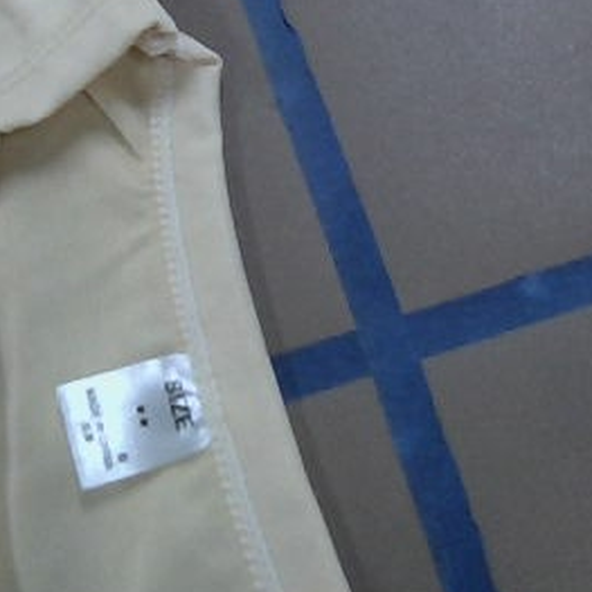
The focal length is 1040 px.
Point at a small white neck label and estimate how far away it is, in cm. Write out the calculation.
Pixel: (131, 415)
Edges: (70, 438), (200, 401)
Apparent size = sqrt((200 - 70)^2 + (438 - 401)^2) = 135 px
True size: about 2.6 cm
Distance = focal length * true size / apparent size = 1040 * 2.6 / 135 = 20.0 cm
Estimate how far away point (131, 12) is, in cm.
23.6
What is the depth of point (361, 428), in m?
0.201
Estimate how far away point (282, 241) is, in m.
0.219
